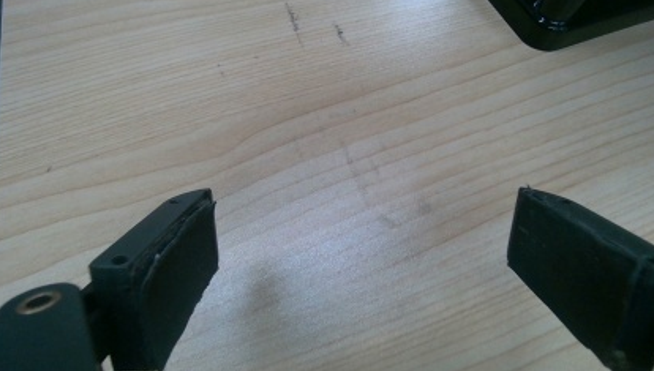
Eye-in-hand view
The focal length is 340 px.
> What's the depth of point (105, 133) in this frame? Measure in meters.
0.156 meters
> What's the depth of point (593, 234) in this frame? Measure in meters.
0.069 meters
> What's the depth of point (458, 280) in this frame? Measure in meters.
0.126 meters
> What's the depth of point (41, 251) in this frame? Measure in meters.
0.134 meters
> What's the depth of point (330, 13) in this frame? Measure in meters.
0.185 meters
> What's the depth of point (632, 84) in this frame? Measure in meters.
0.160 meters
